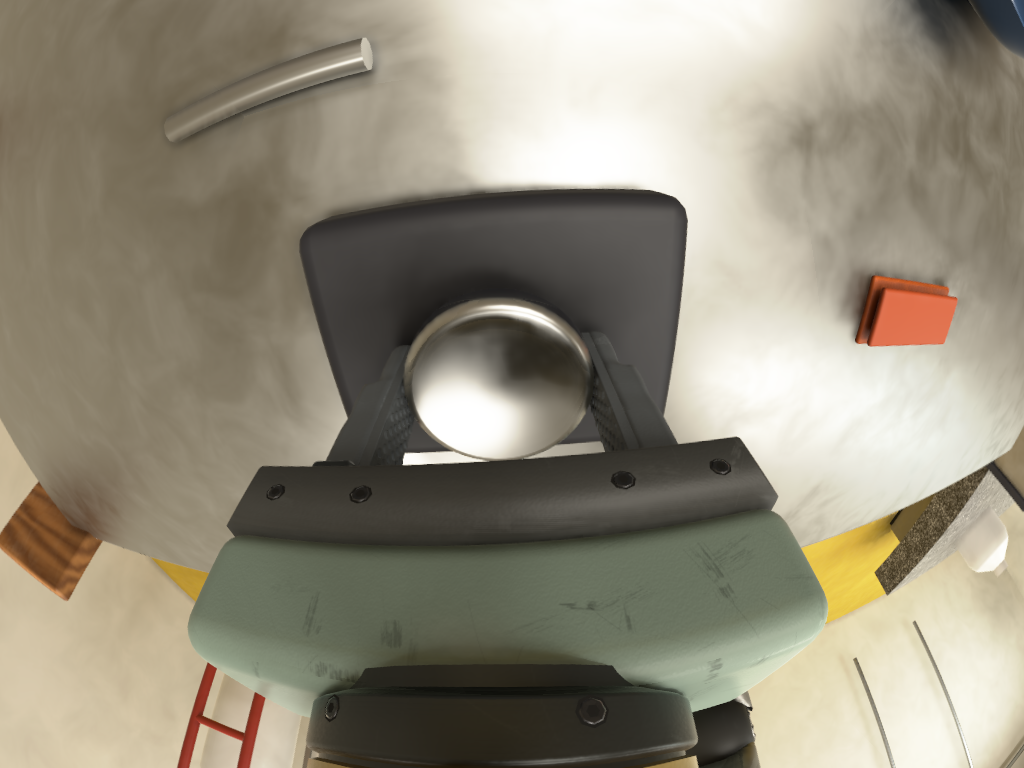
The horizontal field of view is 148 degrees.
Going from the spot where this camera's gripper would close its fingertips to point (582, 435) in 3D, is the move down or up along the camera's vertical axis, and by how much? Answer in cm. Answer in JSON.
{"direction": "down", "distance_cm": 3.5}

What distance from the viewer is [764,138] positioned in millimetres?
140

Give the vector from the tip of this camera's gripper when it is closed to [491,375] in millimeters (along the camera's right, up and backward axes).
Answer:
(-2, -8, 35)

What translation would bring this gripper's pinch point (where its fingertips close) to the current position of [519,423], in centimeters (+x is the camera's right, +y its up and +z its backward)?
(0.8, -2.4, 2.4)

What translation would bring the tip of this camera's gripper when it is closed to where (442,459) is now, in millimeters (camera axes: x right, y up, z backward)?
(-38, -57, -78)

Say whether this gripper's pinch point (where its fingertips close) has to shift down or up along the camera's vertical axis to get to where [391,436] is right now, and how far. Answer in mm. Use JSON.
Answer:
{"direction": "down", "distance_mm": 27}

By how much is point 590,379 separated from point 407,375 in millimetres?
61

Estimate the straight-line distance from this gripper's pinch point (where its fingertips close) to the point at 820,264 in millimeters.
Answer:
194

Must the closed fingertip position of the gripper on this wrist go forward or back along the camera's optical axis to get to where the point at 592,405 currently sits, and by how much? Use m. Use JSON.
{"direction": "back", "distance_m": 0.022}

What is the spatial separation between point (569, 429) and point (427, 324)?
2.44 inches

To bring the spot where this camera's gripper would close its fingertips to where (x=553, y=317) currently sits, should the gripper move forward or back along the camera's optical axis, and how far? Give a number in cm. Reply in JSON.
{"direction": "back", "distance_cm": 4.4}

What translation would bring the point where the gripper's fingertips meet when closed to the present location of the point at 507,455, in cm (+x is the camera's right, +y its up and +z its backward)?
(0.3, -3.7, 1.6)

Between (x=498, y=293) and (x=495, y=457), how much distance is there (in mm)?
62

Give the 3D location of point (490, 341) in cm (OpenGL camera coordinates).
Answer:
(-0.7, 1.3, -12.2)

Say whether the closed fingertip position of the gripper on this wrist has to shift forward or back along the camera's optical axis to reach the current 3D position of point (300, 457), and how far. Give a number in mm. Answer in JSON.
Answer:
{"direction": "forward", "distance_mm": 77}

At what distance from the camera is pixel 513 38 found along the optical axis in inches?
4.80

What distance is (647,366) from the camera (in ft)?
0.55

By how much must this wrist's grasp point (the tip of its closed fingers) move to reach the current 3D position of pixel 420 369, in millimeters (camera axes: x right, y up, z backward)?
(-25, -6, 37)

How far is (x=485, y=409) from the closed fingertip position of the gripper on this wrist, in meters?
0.03

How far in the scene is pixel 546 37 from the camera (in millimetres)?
122
